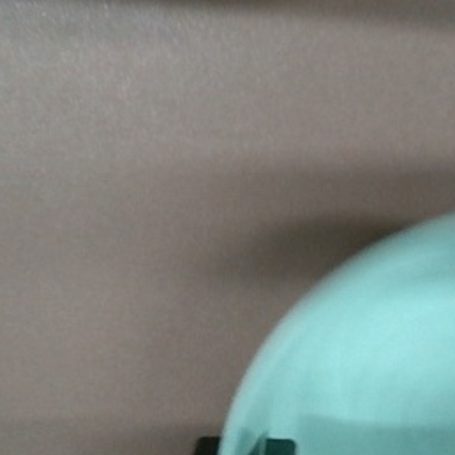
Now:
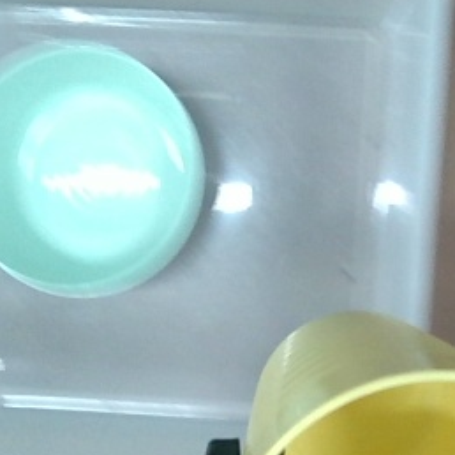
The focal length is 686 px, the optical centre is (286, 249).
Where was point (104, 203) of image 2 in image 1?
out of view
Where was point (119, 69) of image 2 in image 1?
out of view
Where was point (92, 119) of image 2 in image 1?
out of view
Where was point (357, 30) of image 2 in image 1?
out of view
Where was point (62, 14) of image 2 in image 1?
out of view
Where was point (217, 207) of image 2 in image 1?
out of view
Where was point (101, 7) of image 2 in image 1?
out of view
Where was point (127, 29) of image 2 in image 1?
out of view
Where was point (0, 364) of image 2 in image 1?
out of view
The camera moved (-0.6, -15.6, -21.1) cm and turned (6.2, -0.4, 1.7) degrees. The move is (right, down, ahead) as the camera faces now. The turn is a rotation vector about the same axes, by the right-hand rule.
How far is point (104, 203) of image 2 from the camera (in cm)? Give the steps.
In image 1: out of view, so can't triangulate
Depth by eye ≈ 37.2 cm
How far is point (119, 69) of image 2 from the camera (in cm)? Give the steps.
In image 1: out of view, so can't triangulate
Depth by eye ≈ 36.0 cm
